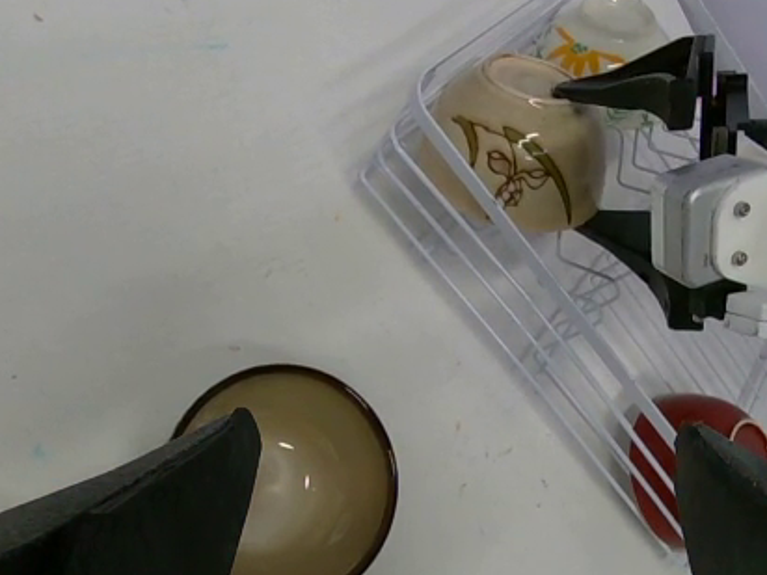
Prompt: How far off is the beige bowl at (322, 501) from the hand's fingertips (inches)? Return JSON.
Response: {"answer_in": 10.2}

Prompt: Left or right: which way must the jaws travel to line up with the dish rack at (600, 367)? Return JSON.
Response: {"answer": "right"}

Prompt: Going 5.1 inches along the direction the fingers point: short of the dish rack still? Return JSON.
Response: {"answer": true}

